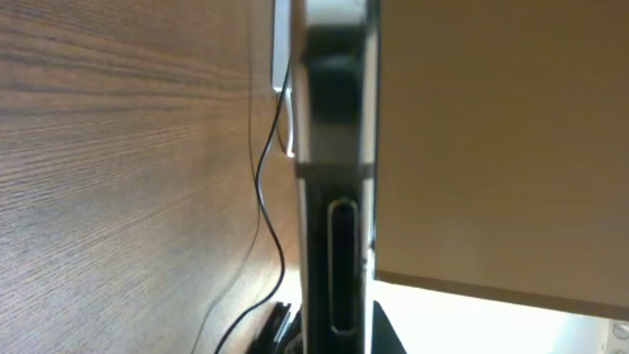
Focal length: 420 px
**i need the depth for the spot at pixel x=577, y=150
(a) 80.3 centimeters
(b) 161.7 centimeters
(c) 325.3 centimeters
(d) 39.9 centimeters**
a

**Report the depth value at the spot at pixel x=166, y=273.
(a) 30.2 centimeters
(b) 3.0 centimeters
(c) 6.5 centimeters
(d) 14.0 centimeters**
a

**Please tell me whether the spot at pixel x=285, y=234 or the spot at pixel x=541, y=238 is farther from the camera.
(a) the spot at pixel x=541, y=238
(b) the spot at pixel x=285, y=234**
a

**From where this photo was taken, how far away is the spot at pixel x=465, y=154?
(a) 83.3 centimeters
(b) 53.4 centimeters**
a

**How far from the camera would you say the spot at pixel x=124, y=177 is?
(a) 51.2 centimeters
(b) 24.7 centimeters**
b

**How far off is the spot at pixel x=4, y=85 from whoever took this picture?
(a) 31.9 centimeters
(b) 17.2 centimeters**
b

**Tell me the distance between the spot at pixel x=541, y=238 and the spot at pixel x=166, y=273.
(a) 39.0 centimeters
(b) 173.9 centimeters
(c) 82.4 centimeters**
c

